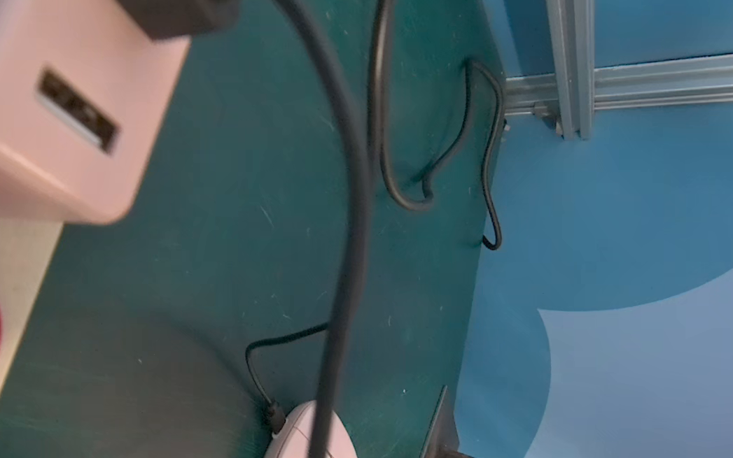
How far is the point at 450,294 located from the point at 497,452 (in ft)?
0.80

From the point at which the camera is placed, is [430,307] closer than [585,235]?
Yes

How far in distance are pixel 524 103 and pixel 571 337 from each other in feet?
0.91

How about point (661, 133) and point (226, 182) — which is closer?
point (226, 182)

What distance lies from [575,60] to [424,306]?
0.27 m

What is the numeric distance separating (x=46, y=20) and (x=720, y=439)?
68.5cm

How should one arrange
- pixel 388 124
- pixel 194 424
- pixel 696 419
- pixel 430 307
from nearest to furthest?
1. pixel 194 424
2. pixel 388 124
3. pixel 430 307
4. pixel 696 419

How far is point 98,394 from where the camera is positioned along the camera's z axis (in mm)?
141

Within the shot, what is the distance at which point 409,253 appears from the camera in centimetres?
39.7

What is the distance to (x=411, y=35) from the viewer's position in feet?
1.17

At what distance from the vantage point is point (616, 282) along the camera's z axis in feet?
1.98

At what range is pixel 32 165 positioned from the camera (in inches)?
2.41

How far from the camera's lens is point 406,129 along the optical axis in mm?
367

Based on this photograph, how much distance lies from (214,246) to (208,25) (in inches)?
5.04

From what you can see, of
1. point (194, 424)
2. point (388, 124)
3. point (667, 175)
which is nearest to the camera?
point (194, 424)

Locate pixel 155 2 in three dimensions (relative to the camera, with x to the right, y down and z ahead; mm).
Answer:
(-31, -30, 71)

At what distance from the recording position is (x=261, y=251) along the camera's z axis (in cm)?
21.8

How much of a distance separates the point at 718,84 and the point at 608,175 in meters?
0.12

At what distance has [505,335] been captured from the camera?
2.080ft

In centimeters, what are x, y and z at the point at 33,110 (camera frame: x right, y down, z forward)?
(-4.5, -1.5, 6.1)

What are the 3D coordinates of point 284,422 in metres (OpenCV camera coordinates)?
(-0.043, 0.095, 0.229)

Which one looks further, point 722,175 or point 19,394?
point 722,175

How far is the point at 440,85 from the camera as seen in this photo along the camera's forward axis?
0.42m
